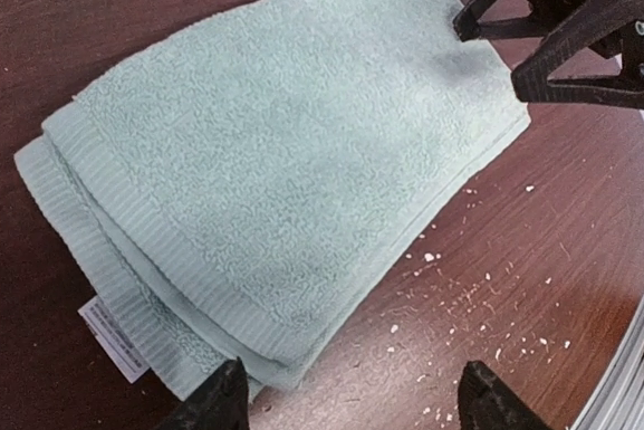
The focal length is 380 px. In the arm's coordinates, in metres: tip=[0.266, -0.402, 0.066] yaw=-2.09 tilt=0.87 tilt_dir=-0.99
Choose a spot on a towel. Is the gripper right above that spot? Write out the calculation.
Towel: pixel (234, 182)
Spot straight below the gripper: (304, 363)
Error right in the image: about -0.030 m
Error up in the image: about 0.063 m
Image right, in the arm's axes = (cos(yaw), sin(yaw)) = (cos(-2.09), sin(-2.09)) = (-0.496, -0.868)
Image up, in the arm's axes = (-sin(yaw), cos(yaw)) = (0.868, -0.496)
Move = error right * image right + error up * image up = -0.030 * (-0.496, -0.868) + 0.063 * (0.868, -0.496) = (0.070, -0.005) m
Goal = tip + move = (0.266, -0.402) + (0.070, -0.005) = (0.336, -0.407) m
Distance to move = sqrt(0.070^2 + (-0.005)^2) = 0.070 m
Lined up (within 0.02 m)? 0.070 >= 0.02, so no
